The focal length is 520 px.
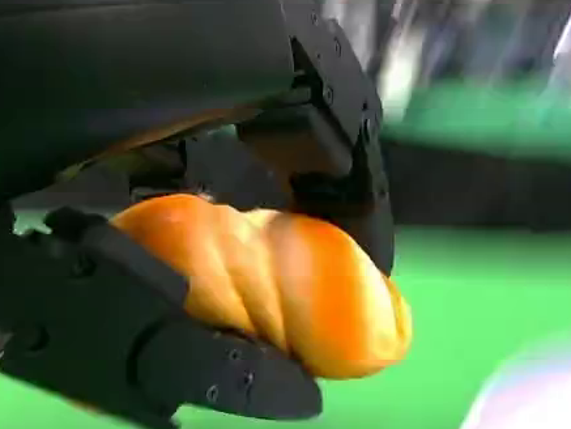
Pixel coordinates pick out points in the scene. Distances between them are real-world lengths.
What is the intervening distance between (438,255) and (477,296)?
0.073 m

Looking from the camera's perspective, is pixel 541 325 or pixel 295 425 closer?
pixel 295 425

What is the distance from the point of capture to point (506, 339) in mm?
248

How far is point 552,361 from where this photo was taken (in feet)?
0.678

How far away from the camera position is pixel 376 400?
210 millimetres

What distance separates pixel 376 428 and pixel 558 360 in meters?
0.083

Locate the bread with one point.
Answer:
[271, 280]

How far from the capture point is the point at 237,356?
10.5 centimetres

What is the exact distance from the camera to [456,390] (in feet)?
0.693

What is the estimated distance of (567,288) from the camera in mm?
298

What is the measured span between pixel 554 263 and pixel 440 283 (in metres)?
0.083

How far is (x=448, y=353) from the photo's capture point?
23.9cm

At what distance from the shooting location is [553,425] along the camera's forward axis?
17.6 centimetres

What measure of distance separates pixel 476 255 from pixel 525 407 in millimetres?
188

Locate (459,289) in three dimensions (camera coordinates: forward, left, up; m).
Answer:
(0.307, -0.105, -0.046)

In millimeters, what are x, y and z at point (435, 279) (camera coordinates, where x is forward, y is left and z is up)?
(325, -96, -42)
